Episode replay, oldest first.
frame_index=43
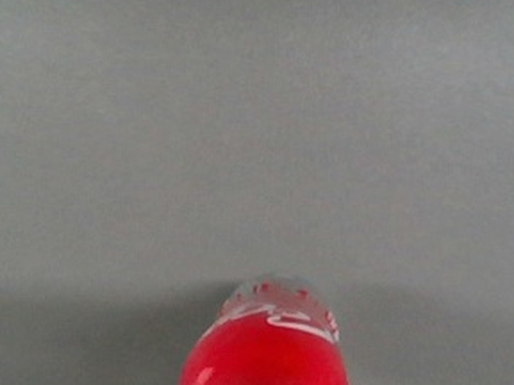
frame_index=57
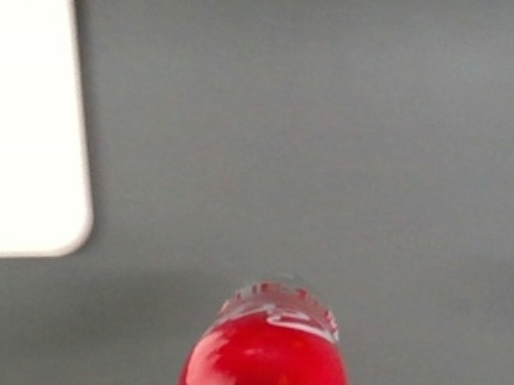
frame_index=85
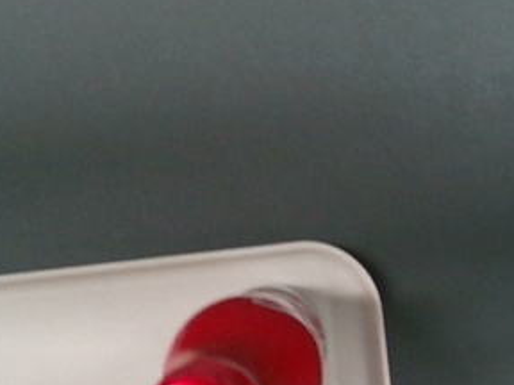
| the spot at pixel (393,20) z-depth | 33 cm |
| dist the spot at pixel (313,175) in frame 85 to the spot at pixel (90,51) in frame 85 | 13 cm |
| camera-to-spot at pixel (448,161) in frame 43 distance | 37 cm |
